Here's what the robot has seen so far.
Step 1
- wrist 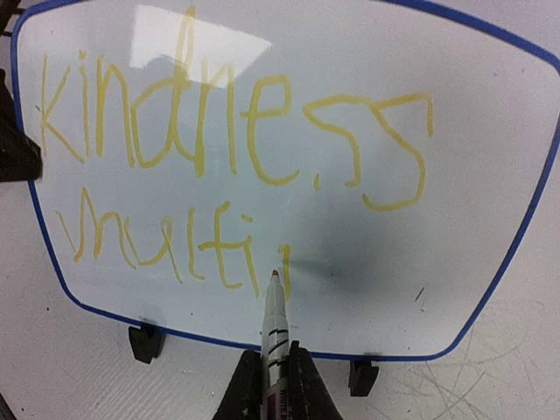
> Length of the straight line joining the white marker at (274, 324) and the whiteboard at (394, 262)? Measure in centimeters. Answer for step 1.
7.7 centimetres
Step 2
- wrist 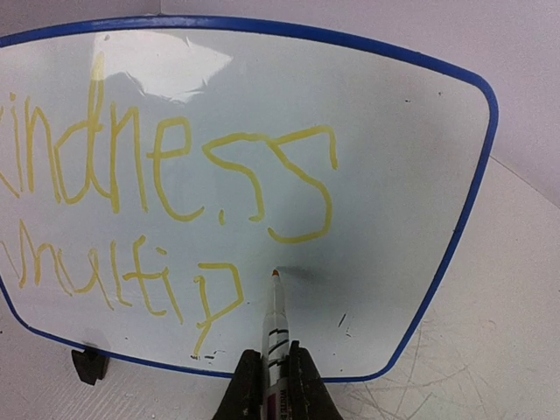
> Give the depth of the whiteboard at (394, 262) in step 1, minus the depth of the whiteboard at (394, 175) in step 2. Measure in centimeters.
2.3 centimetres
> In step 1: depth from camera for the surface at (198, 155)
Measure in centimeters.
12.9 centimetres
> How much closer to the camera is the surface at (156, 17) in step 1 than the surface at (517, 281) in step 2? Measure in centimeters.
18.4 centimetres
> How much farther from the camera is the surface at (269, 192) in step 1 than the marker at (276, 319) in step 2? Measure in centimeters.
2.8 centimetres
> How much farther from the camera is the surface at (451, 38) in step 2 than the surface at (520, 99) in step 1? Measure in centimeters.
26.8 centimetres
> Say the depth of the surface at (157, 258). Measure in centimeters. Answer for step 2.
14.4 centimetres
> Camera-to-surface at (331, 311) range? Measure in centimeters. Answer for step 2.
15.8 centimetres
